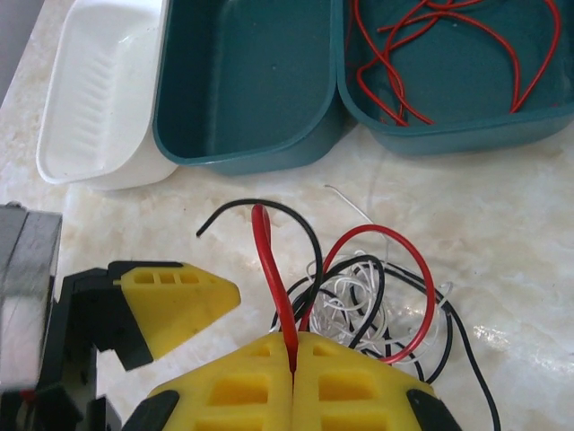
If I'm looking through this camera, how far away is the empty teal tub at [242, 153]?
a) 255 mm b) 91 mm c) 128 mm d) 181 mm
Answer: a)
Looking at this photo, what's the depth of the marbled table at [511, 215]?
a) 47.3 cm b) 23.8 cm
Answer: b)
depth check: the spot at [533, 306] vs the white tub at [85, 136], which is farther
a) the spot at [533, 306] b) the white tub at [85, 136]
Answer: b)
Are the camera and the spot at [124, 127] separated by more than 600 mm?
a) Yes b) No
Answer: b)
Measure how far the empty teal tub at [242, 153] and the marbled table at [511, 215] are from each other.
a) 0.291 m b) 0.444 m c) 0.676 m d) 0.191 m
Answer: d)
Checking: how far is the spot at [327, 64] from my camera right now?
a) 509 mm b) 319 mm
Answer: b)
